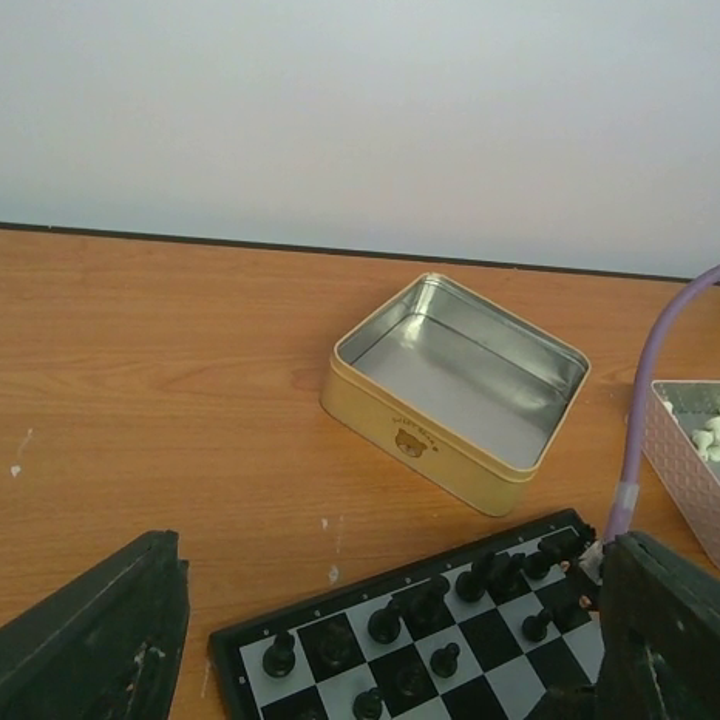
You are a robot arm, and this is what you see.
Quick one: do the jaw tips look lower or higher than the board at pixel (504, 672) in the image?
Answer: Higher.
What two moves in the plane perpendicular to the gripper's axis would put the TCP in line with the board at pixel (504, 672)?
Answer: 6.6 cm to the right and 25.2 cm down.
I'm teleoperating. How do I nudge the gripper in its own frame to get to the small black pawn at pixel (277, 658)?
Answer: 6.2 cm to the left, 21.3 cm down and 15.1 cm forward.
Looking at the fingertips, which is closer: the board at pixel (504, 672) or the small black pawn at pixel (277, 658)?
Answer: The small black pawn.
